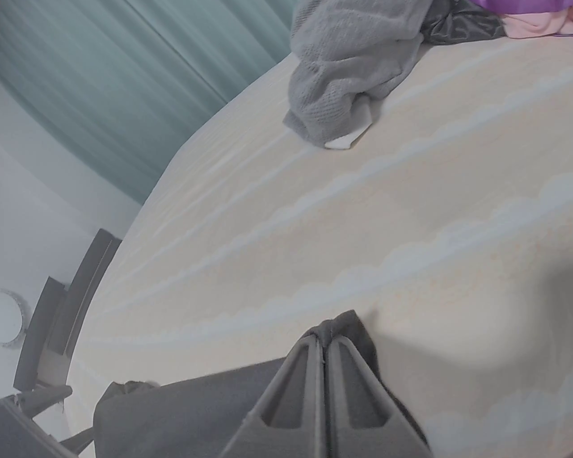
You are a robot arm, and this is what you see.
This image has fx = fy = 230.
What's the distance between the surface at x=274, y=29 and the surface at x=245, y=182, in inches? approx. 48.8 in
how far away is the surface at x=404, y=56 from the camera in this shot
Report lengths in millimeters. approx. 188 mm
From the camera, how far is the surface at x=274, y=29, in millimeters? approx. 1006 mm
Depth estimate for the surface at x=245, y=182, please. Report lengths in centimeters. approx. 28.6 cm
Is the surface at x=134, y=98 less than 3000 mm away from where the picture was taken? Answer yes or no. yes
